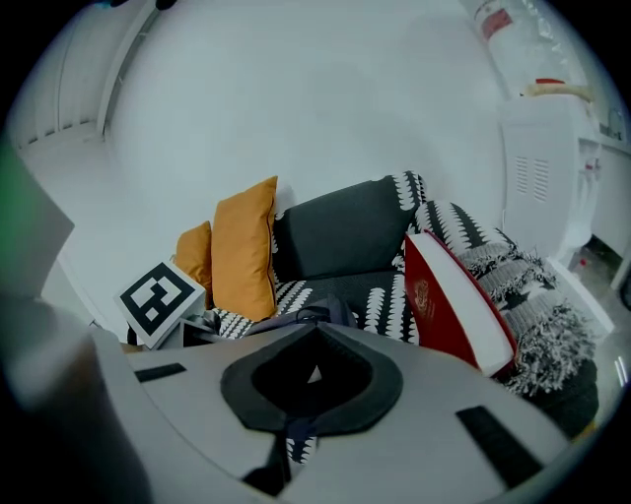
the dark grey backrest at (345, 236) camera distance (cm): 51.9
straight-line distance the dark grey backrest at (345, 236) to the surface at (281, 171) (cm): 36.3
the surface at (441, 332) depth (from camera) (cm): 14.8
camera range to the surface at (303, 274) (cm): 62.8
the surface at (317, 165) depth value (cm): 50.7
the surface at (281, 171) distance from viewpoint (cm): 55.1
